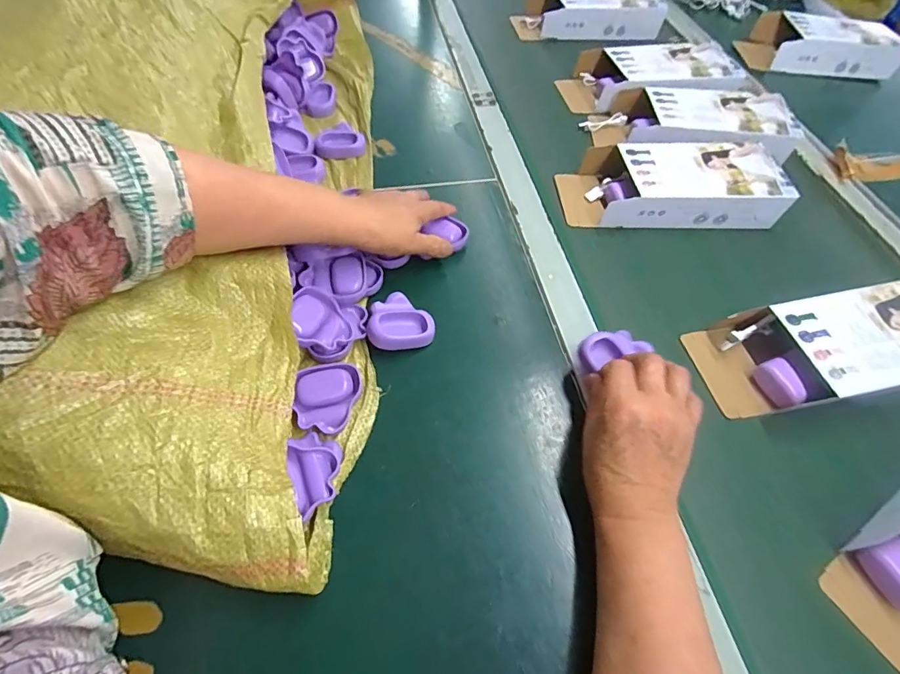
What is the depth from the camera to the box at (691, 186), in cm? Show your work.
Edge pixels: (555, 186), (795, 186)
Real span across the line of sight: about 28.8 cm
Span in pixels = 795 - 555 = 240 px
Focal length: about 460 px
Depth = focal length * real span / span in pixels = 460 * 28.8 / 240 = 55.2 cm
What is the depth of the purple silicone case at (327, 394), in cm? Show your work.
Edge pixels: (329, 363), (329, 435)
Real span across the line of sight: about 6.2 cm
Span in pixels = 435 - 363 = 72 px
Depth = focal length * real span / span in pixels = 460 * 6.2 / 72 = 39.6 cm
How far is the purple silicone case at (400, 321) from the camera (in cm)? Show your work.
Edge pixels: (366, 325), (435, 325)
Real span across the line of sight: about 6.7 cm
Span in pixels = 435 - 366 = 69 px
Depth = focal length * real span / span in pixels = 460 * 6.7 / 69 = 44.7 cm
